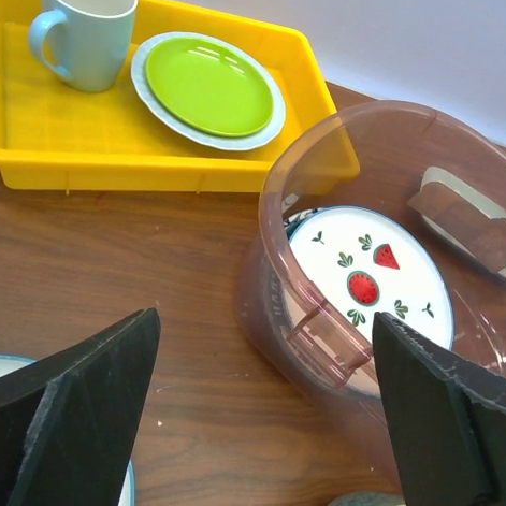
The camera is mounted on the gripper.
Input: Must the pale mug go left or right to be in the horizontal centre of the picture? Format: JSON
Output: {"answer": "right"}
Input: If the robot picked up the yellow tray at (52, 135), which horizontal direction would it need to carry it to reach the lime-green plate at (210, 84)? Format: JSON
Output: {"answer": "right"}
Input: can you tell me if the pale mug is down or up from the yellow tray at (52, 135) in the picture? Format: JSON
Output: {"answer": "up"}
